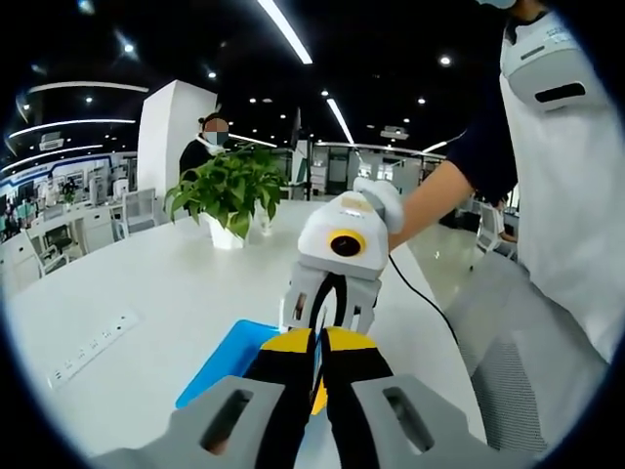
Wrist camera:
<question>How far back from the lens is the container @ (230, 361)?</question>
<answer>Approximately 217 millimetres</answer>
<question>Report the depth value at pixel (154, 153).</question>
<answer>Approximately 2276 millimetres</answer>
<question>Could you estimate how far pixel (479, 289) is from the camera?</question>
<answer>Approximately 292 millimetres</answer>
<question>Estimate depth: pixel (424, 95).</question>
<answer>Approximately 2855 millimetres</answer>
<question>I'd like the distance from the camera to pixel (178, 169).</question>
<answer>Approximately 2533 millimetres</answer>
